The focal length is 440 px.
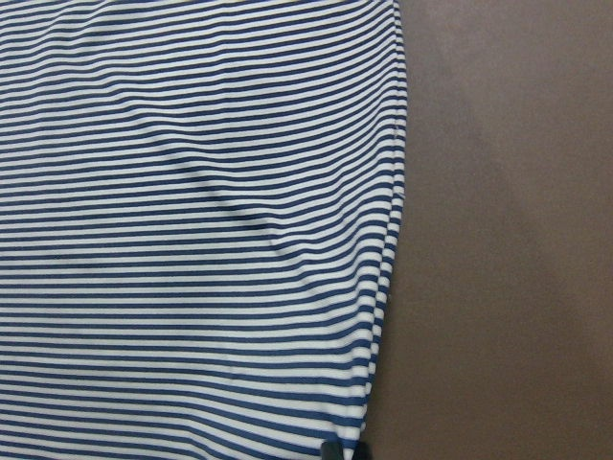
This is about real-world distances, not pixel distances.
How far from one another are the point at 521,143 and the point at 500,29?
6.4 cm

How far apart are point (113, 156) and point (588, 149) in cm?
27.2

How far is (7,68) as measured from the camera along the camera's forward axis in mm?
307

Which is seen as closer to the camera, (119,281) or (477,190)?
(477,190)

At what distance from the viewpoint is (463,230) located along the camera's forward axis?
0.762ft

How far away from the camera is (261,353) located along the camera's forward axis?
23.5cm

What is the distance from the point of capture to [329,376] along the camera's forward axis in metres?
0.209

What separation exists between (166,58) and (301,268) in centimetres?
16.7

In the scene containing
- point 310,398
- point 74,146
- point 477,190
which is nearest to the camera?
point 310,398

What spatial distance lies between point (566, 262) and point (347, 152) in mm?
126

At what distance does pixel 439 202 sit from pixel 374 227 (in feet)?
0.128

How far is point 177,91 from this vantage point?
285 mm

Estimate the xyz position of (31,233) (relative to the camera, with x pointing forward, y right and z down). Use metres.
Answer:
(0.284, -0.177, 0.003)

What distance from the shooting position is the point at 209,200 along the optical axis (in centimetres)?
26.1

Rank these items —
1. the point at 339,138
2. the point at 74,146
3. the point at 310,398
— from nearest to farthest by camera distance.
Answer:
the point at 310,398 < the point at 339,138 < the point at 74,146

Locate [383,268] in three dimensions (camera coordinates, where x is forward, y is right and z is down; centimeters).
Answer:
(22.0, 3.8, 2.0)

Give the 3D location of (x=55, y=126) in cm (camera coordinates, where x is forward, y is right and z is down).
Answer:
(29.4, -16.8, -6.7)

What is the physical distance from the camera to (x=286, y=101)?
10.51 inches

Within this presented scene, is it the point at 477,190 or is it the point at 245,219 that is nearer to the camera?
the point at 477,190

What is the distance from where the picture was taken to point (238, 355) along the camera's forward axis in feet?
0.793

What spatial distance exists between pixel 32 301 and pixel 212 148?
14.9cm

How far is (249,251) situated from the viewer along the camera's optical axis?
9.99 inches

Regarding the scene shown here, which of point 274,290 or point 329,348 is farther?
point 274,290
